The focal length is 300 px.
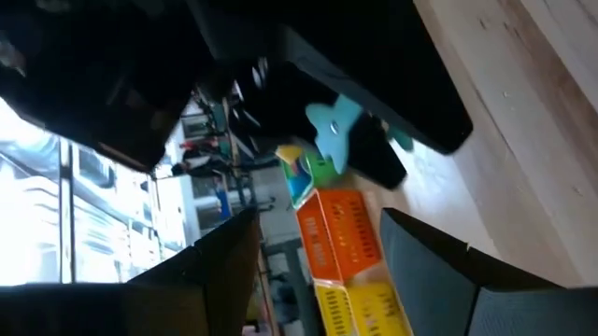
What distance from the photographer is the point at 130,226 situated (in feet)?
10.81

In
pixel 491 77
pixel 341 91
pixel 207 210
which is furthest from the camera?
pixel 207 210

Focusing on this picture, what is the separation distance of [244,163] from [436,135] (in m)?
3.73

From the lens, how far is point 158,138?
0.12 m

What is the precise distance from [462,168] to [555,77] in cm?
8.1

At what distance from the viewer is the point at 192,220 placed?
3762 mm

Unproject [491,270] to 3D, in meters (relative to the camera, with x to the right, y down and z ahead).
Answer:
(0.040, 0.021, 0.062)

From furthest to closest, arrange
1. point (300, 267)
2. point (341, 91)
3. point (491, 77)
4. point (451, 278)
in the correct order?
point (300, 267) > point (491, 77) > point (341, 91) > point (451, 278)

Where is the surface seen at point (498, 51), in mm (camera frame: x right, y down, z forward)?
(112, -68, 169)

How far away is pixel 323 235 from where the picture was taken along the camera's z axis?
1.581ft

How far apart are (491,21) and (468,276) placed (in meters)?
0.17

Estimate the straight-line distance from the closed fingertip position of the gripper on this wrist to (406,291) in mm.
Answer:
34

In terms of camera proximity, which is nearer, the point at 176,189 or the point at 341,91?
the point at 341,91

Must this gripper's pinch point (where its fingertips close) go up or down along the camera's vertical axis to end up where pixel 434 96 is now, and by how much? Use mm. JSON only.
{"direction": "up", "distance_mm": 39}

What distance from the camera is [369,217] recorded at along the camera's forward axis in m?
0.37

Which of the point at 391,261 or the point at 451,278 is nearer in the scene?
the point at 451,278

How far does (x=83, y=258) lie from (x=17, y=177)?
2.905 feet

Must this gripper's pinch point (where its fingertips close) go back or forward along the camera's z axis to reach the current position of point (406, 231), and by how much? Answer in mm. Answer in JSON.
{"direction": "back", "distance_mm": 23}

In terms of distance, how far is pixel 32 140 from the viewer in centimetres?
275.0

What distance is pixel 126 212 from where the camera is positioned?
329.3 cm

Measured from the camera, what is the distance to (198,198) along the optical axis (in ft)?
12.53

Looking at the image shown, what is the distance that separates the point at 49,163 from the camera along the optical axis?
275.1 centimetres

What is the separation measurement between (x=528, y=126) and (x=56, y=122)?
20.8cm

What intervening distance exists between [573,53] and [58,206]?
346.2 cm

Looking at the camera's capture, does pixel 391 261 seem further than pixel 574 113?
No

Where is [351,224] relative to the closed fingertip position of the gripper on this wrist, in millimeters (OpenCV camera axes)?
(50, 44, 247)

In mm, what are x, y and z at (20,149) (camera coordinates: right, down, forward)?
(-2492, -189, 2653)
